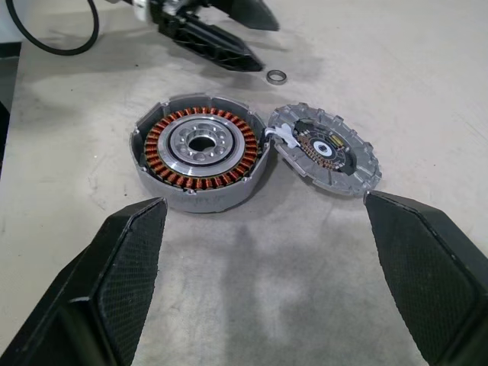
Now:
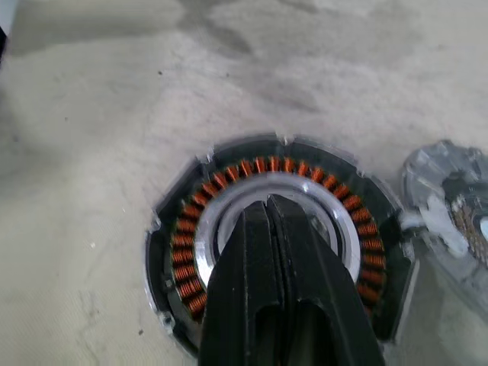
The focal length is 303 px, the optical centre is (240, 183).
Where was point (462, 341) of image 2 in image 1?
[300, 198]
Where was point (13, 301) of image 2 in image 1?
[49, 181]
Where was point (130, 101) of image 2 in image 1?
[116, 81]
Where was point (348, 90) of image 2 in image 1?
[258, 80]
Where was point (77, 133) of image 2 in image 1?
[81, 98]
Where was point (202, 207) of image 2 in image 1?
[162, 128]
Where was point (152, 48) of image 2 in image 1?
[131, 50]
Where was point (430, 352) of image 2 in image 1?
[282, 203]
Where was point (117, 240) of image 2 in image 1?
[110, 153]
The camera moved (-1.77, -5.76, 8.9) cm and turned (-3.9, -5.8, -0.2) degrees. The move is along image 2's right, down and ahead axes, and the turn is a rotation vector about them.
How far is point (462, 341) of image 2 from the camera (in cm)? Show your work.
In image 1: (300, 198)
Lens distortion: small
Corrected for the turn = (300, 198) rotated by (3.9, 5.8, 0.2) degrees = (333, 178)
Disparity in y = 178 − 341 = -163 px
Pixels from centre = 178 − 183 = -5 px
Depth = (focal length × move down − pixels from centre × move ahead) ÷ disparity = (303 × (-5.76) − (-5) × 8.9) ÷ (-163) = (-1745.28 − (-44.5)) ÷ (-163) = -1700.78 ÷ (-163) = 10.4 cm
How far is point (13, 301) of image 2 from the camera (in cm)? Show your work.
In image 1: (49, 181)
Lens distortion: small
Corrected for the turn = (49, 181) rotated by (3.9, 5.8, 0.2) degrees = (89, 160)
Disparity in y = 160 − 301 = -141 px
Pixels from centre = 160 − 183 = -23 px
Depth = (focal length × move down − pixels from centre × move ahead) ÷ disparity = (303 × (-5.76) − (-23) × 8.9) ÷ (-141) = (-1745.28 − (-204.7)) ÷ (-141) = -1540.58 ÷ (-141) = 10.9 cm
